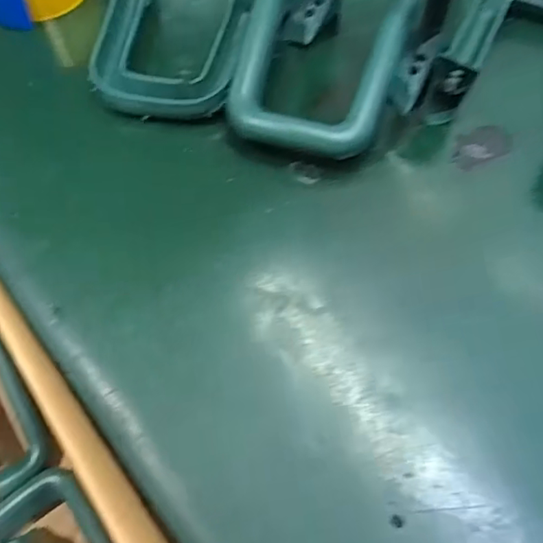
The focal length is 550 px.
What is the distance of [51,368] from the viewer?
13.61 inches

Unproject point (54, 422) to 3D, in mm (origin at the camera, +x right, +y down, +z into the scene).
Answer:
(-129, 89, 324)

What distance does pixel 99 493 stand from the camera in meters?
0.309

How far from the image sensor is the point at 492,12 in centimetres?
44.0

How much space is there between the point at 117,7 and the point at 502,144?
0.320 metres

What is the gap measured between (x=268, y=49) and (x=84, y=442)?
29.7cm

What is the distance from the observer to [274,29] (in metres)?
0.400

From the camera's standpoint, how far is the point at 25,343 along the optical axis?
347mm

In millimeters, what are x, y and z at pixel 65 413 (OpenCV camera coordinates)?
(-125, 86, 332)

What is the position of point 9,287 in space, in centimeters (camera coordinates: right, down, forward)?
(-17.8, 1.1, 36.4)

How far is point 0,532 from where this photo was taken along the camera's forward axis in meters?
0.506

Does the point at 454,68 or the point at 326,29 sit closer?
the point at 454,68

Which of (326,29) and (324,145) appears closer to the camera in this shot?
(324,145)

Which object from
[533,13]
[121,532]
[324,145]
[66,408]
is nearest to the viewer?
[121,532]

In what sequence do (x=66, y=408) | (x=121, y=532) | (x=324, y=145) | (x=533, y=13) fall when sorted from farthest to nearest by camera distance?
(x=533, y=13) → (x=324, y=145) → (x=66, y=408) → (x=121, y=532)

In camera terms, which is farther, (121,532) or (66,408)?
(66,408)

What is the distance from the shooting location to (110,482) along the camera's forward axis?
12.48 inches

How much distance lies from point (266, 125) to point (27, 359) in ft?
0.725

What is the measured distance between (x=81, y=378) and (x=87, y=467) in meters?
0.052

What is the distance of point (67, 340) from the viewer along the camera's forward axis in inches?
13.37

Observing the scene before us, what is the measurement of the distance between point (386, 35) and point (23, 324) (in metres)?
0.315

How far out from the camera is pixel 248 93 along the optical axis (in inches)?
15.12

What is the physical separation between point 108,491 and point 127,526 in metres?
0.022
